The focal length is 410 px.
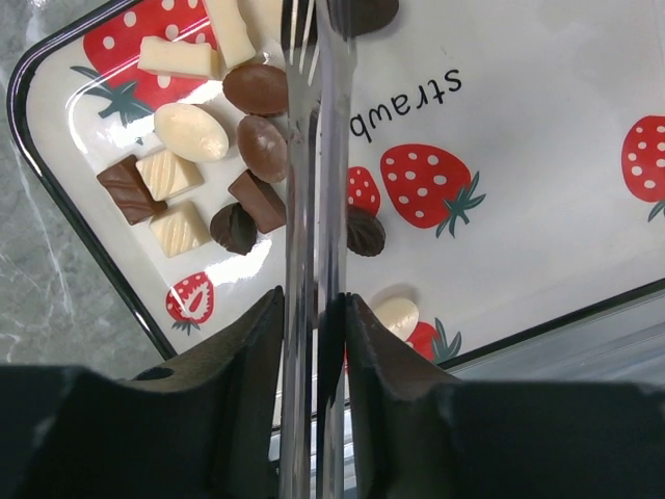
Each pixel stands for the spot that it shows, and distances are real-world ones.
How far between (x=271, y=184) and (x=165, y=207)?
6.4 centimetres

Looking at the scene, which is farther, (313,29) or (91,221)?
(91,221)

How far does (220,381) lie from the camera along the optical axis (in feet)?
0.23

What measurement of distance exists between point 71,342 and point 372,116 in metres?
0.25

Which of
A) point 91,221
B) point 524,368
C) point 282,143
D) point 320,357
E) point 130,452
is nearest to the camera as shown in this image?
point 130,452

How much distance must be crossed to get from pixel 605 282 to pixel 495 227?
0.08m

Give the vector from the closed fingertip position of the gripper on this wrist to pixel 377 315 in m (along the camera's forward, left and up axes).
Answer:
(0.106, -0.035, -0.022)

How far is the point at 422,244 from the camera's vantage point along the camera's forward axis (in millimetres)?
249

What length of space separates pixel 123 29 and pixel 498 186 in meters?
0.22

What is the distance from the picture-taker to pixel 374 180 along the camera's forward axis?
0.777 ft

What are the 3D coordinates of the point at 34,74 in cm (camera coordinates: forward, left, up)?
(20.7, 15.3, 9.2)

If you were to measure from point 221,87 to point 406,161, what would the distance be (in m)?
0.11

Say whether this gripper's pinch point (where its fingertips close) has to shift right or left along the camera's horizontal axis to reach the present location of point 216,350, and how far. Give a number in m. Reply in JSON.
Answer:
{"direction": "left", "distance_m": 0.019}

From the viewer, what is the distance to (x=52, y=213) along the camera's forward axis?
247mm

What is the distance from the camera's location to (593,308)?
0.822 feet

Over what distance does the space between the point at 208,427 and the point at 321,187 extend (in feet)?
0.28

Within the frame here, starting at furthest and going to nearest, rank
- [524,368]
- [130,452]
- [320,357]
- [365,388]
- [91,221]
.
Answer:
[524,368]
[91,221]
[320,357]
[365,388]
[130,452]

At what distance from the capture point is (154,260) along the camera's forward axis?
0.824 ft

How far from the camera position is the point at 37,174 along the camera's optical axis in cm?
22.2

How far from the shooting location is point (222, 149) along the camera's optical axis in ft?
0.71

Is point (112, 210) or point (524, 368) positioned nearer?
point (112, 210)

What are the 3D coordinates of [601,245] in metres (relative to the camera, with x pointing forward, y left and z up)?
(0.247, -0.166, 0.004)

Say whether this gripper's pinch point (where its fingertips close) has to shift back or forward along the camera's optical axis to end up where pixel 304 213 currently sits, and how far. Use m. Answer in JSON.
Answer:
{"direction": "back", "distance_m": 0.019}

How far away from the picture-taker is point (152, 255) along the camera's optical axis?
0.25 metres

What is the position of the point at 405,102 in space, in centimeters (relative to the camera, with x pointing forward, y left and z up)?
(22.2, -4.1, 8.2)

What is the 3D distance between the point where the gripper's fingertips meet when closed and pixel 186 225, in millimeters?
116

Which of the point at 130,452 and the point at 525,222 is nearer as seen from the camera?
the point at 130,452
